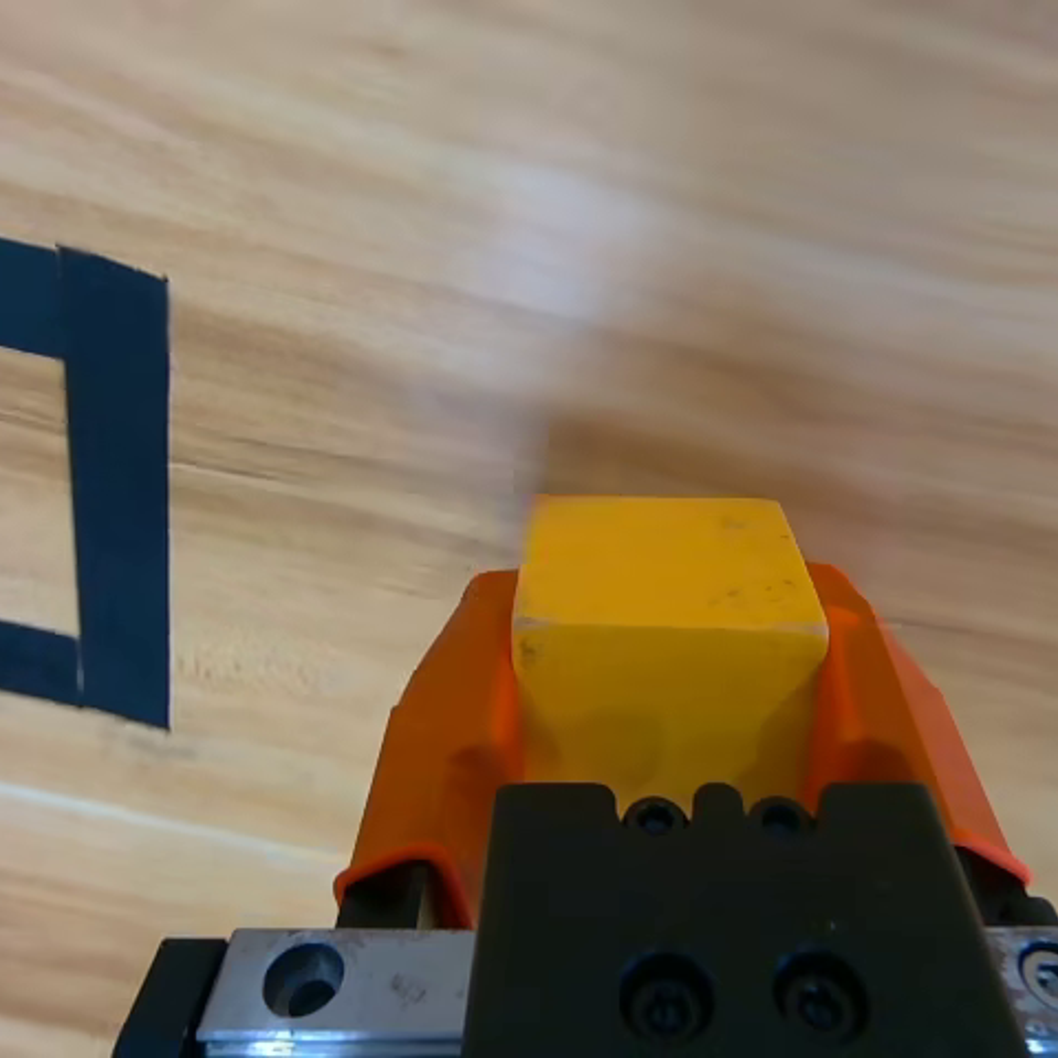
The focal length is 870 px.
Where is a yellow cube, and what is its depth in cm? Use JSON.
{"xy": [668, 607], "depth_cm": 11.6}
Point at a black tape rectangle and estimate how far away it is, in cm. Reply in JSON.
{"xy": [111, 486], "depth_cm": 16.9}
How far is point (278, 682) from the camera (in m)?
0.188
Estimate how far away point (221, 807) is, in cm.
20.5
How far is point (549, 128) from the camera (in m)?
0.136
